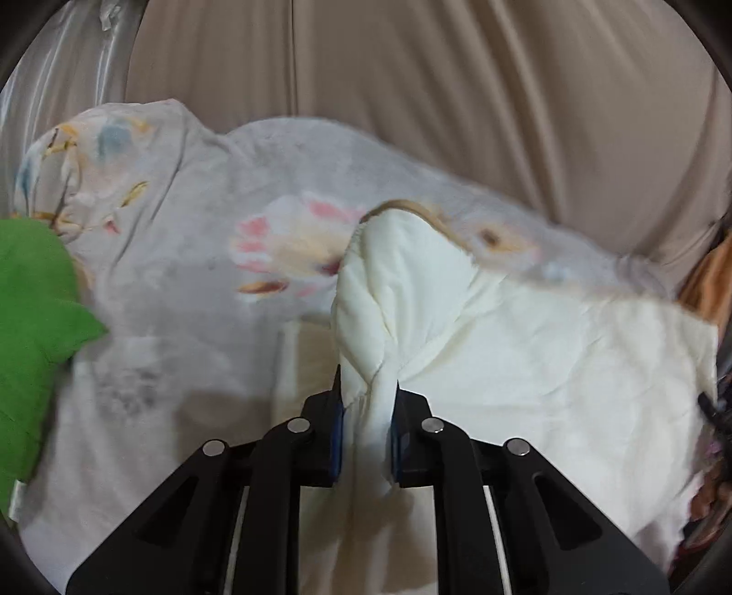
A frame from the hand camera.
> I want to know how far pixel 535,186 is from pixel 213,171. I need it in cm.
62.2 centimetres
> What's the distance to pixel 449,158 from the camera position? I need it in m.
0.487 metres
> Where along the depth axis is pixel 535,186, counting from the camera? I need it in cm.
50.0 centimetres
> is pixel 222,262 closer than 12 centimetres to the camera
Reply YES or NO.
NO
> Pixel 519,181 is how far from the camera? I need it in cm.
49.6 centimetres
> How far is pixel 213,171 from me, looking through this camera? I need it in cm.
36.1 centimetres
